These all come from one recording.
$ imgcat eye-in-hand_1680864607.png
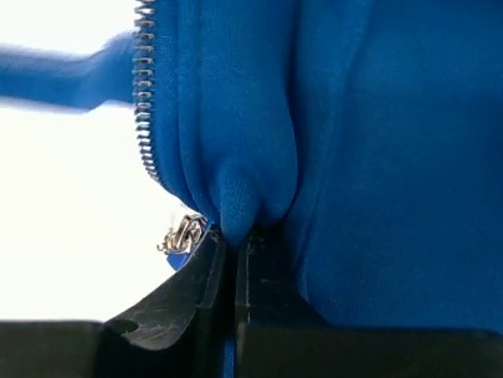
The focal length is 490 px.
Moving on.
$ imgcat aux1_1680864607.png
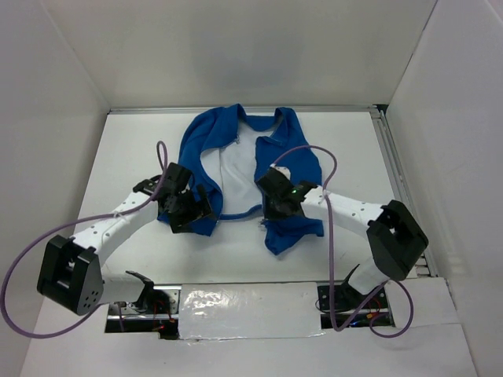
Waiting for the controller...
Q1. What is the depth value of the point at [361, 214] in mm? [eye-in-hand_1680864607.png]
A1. Roughly 142mm.

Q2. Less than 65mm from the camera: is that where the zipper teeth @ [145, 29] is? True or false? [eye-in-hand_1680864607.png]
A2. False.

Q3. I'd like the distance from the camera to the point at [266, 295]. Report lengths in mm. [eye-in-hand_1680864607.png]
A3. Roughly 91mm.

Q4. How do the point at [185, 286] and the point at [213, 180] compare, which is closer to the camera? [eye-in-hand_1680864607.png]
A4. The point at [185, 286].

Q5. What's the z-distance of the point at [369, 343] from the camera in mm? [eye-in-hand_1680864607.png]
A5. Roughly 33mm.

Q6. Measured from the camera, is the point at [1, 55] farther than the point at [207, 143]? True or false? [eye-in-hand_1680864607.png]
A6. True.

